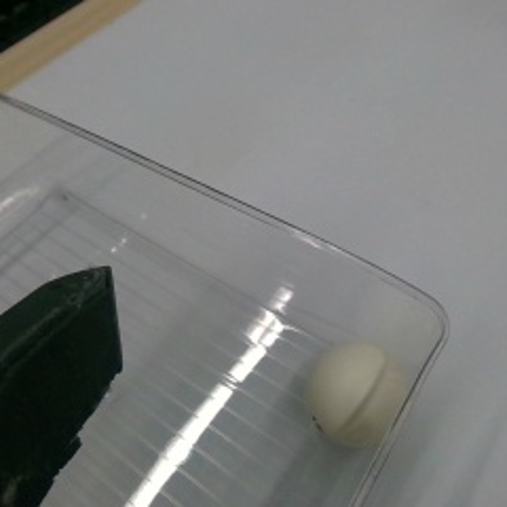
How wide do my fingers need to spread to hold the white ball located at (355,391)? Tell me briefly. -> Probably around 3.5 centimetres.
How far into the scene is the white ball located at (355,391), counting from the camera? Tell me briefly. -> 17.0 centimetres.
